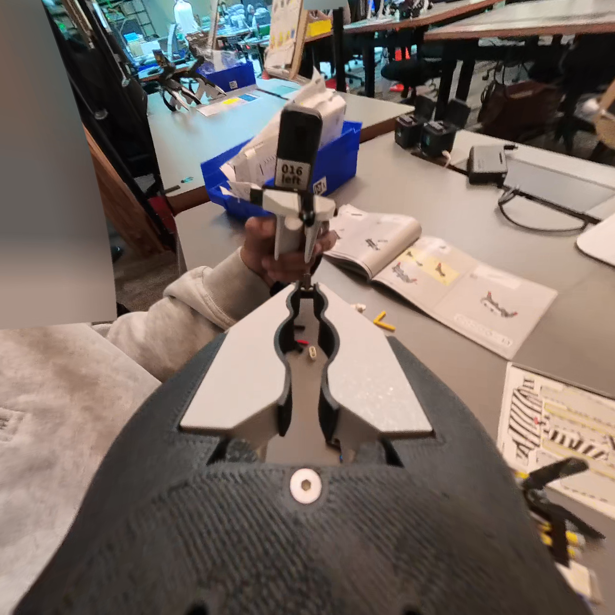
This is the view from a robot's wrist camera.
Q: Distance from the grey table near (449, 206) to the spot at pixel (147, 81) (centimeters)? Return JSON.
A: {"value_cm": 375.5}
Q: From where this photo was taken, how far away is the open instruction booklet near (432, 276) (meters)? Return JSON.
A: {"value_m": 0.357}
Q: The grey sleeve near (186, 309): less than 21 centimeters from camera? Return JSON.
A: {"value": false}
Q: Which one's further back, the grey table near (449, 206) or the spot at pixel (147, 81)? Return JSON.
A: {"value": "spot at pixel (147, 81)"}
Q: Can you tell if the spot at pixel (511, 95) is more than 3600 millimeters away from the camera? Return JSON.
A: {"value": false}
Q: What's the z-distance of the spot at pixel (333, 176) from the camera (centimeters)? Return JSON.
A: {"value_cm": 55.0}
